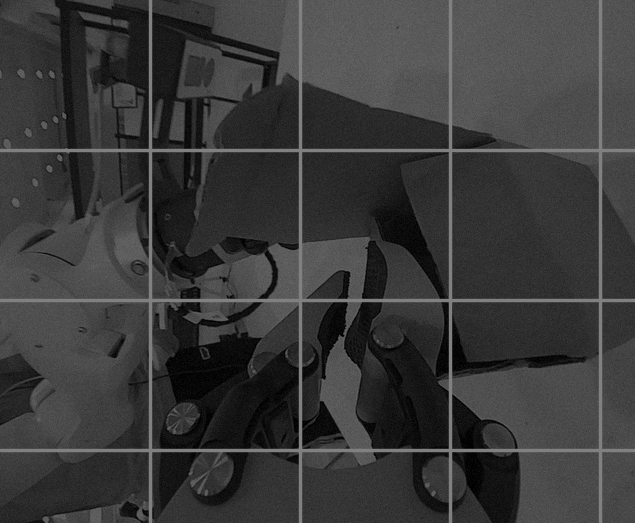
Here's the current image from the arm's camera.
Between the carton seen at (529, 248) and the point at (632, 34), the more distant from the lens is the point at (632, 34).
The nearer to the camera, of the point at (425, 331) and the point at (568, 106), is the point at (425, 331).
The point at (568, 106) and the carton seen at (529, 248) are 0.113m apart.
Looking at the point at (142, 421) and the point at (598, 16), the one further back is the point at (142, 421).
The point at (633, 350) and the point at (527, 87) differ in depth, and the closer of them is the point at (633, 350).
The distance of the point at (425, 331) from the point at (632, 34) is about 0.171m.
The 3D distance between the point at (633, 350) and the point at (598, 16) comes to 0.163m.
